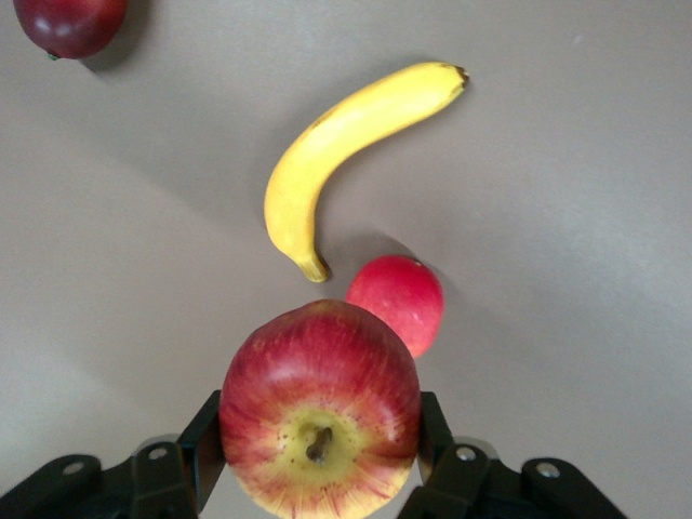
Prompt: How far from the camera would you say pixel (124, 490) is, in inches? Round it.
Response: 4

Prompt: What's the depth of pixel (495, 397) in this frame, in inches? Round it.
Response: 15

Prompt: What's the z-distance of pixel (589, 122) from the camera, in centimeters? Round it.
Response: 30

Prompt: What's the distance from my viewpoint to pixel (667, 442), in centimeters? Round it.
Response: 38

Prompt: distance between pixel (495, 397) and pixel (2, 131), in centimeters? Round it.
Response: 49

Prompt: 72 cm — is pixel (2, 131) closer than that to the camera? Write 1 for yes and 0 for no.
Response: 1

